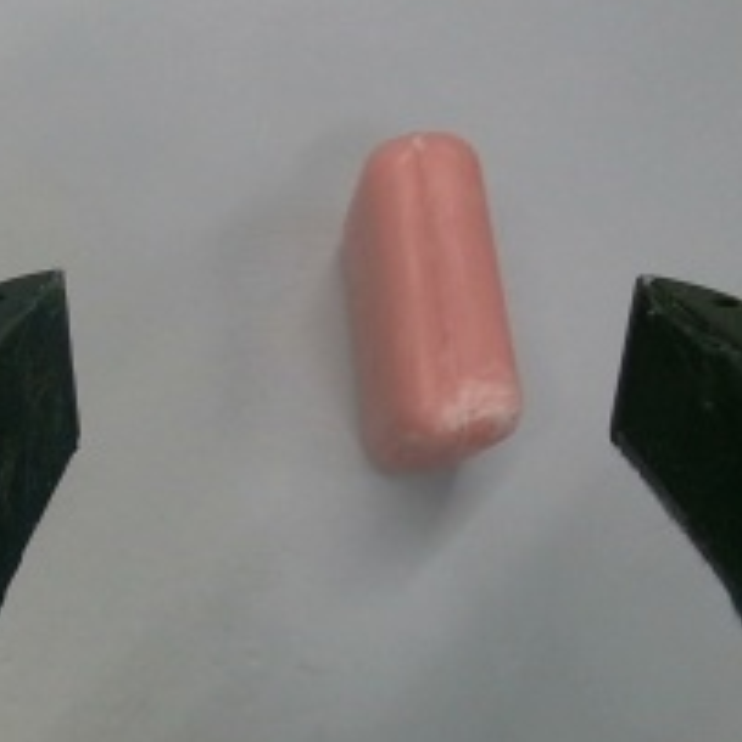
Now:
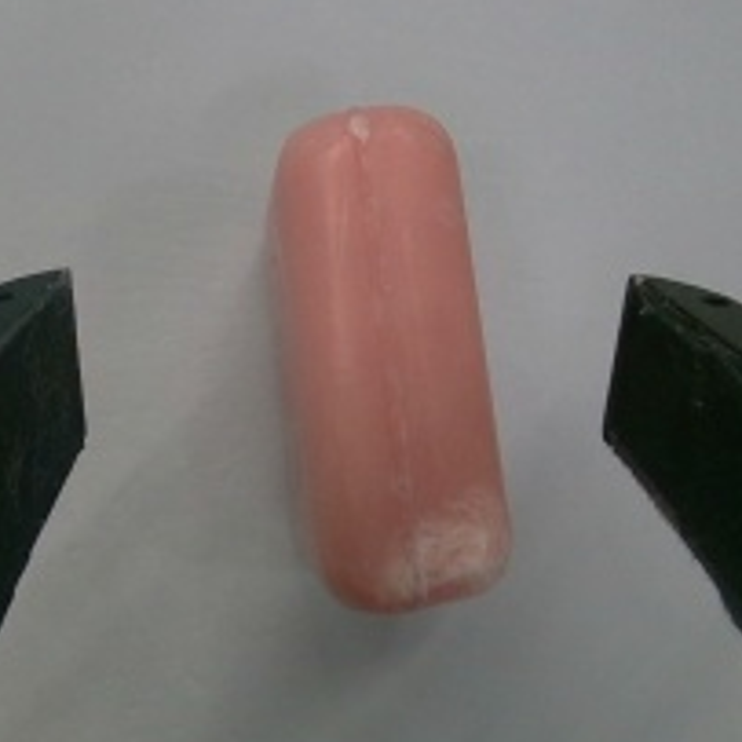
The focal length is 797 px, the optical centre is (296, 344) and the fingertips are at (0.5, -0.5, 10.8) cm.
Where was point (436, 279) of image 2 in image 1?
[468, 276]
